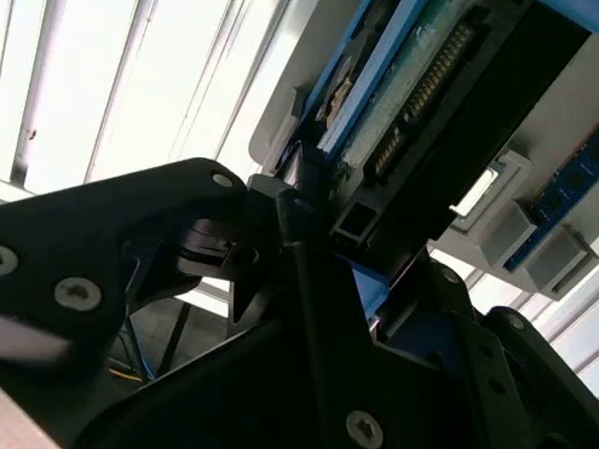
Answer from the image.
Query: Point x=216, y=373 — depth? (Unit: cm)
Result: approximately 7.1 centimeters
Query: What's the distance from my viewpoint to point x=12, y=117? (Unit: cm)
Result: approximately 27.0 centimeters
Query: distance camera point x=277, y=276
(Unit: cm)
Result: approximately 9.6 centimeters
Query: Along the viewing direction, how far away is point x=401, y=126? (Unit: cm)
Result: approximately 10.3 centimeters
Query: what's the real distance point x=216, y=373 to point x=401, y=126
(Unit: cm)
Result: approximately 6.4 centimeters
